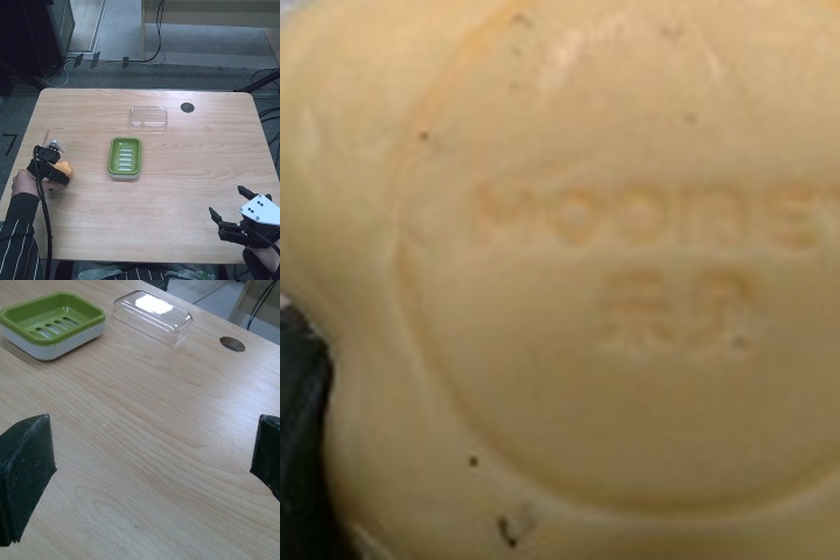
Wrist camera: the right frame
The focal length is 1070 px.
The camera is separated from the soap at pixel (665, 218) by 64 mm.
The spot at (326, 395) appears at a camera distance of 80 mm.
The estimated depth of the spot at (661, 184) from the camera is 64 mm.
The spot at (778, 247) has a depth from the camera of 65 mm.
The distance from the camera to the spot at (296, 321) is 95 mm.
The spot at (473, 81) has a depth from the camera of 65 mm.
